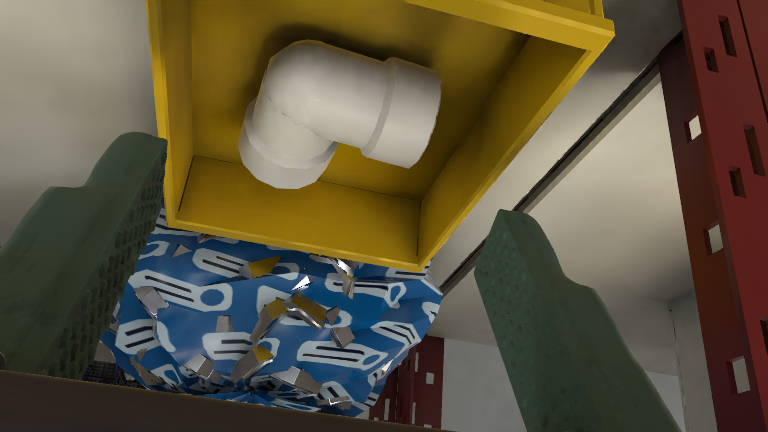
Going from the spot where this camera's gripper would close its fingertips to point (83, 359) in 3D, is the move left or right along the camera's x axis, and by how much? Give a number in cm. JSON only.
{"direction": "left", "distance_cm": 3.4}

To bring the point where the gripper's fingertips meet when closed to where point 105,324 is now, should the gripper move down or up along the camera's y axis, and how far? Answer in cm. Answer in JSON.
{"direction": "down", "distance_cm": 2.0}

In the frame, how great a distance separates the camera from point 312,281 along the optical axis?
0.31m

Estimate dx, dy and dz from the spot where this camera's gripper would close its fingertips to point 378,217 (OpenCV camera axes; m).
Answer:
(0.010, 0.002, 0.155)

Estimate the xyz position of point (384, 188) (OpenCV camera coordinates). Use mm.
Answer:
(0, -13, 311)

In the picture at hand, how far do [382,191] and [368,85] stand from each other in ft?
0.36

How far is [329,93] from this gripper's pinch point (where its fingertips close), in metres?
0.07

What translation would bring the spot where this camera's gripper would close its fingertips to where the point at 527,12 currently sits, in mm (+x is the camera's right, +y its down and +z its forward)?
(48, -50, 8)

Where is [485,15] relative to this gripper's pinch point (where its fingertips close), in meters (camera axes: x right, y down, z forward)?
(0.038, -0.050, 0.009)

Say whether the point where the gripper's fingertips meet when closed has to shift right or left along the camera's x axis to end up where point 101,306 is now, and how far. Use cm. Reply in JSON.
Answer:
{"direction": "left", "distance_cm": 3.4}

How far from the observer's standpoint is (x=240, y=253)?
0.31 metres

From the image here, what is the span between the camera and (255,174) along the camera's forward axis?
243 millimetres

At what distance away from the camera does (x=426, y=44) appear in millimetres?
223

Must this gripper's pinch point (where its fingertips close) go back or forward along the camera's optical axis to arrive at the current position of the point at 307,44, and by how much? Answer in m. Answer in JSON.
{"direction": "forward", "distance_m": 0.059}

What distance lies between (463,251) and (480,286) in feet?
0.72

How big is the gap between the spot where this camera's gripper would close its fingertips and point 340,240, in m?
0.14

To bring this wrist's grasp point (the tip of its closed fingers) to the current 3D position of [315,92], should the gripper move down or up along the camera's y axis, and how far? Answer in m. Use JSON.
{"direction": "up", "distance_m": 0.039}

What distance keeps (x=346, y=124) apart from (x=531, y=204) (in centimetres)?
14.3

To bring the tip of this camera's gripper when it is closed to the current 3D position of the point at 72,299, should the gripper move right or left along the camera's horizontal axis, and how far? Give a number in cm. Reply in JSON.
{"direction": "left", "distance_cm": 3.1}

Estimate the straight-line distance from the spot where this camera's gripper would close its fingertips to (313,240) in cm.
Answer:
14.3
